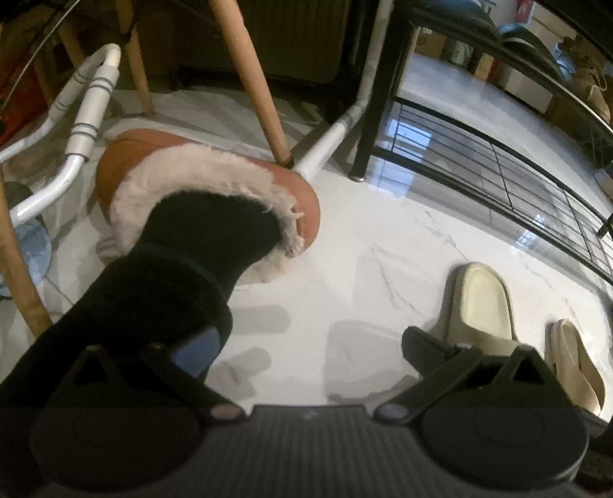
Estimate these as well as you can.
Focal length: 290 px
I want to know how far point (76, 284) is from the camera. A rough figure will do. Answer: 24cm.
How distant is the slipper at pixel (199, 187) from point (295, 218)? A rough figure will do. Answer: 9cm.
